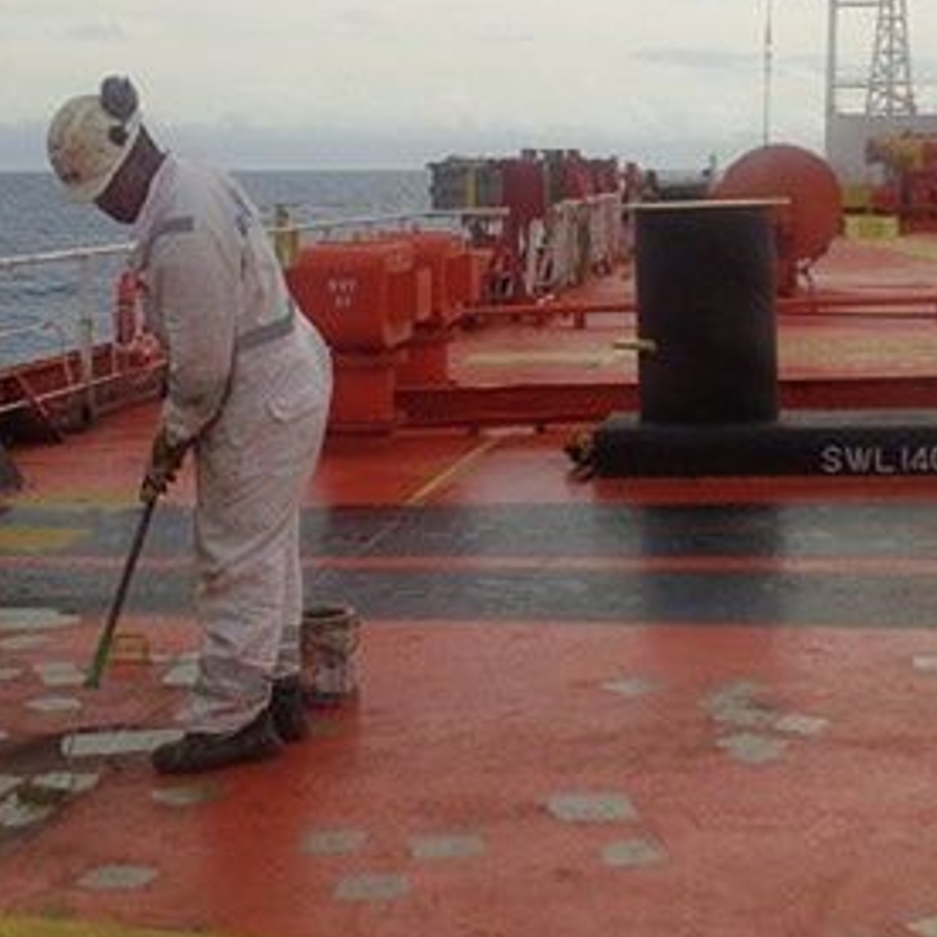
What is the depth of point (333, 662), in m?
5.95
